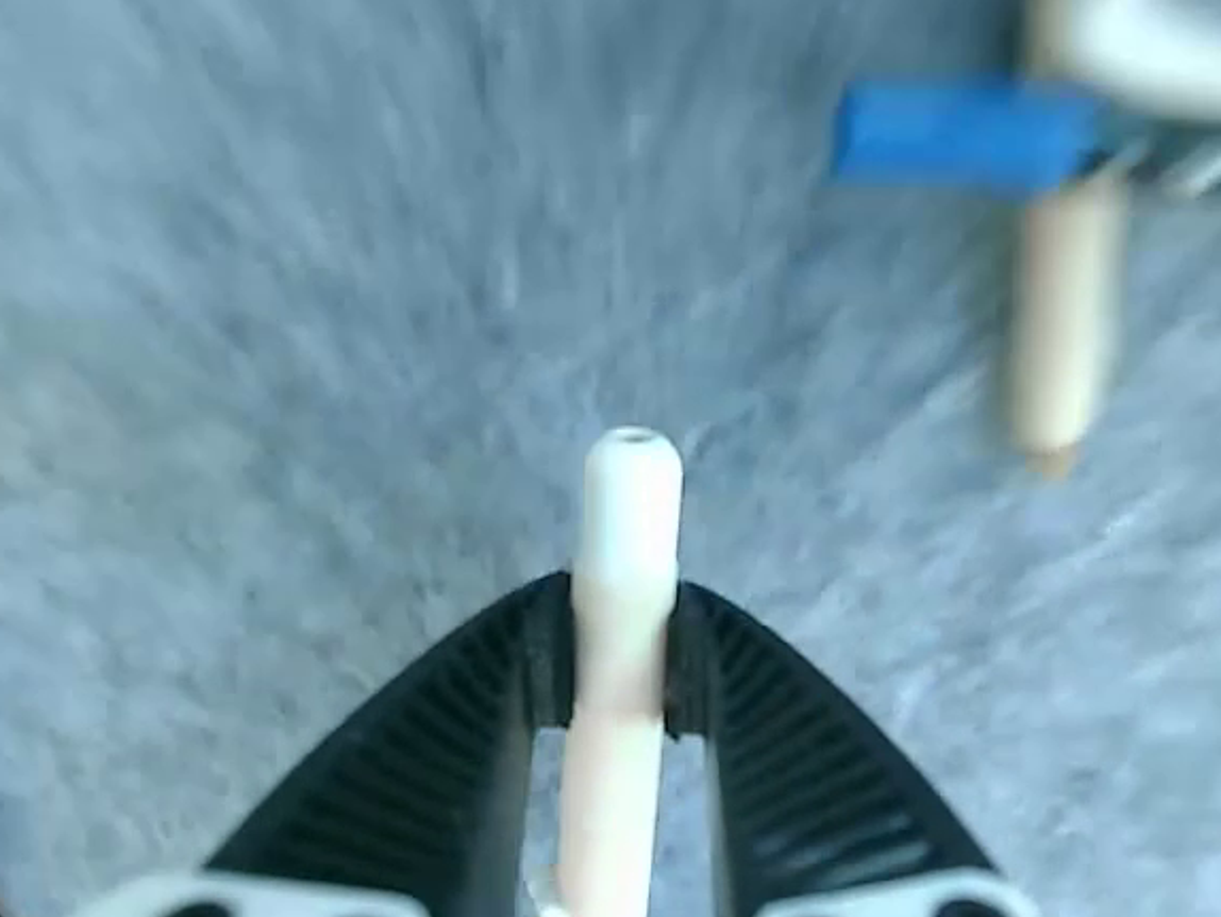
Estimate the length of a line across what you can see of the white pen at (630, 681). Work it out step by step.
Actual size ≈ 1.1 cm
Opposite edges: (577, 678), (662, 683)
Size in the image = √((662 − 577)² + (683 − 678)²) = 85 px
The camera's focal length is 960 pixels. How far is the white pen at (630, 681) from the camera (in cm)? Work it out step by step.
Distance from the camera = focal length × actual size ÷ size in the image = 960 × 1.1 ÷ 85 = 12.4 cm
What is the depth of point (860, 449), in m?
0.14
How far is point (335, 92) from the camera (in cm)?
12.3
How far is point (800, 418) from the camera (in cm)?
13.7
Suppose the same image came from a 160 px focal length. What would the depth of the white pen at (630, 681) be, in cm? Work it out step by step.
Distance from the camera = focal length × actual size ÷ size in the image = 160 × 1.1 ÷ 85 = 2.1 cm
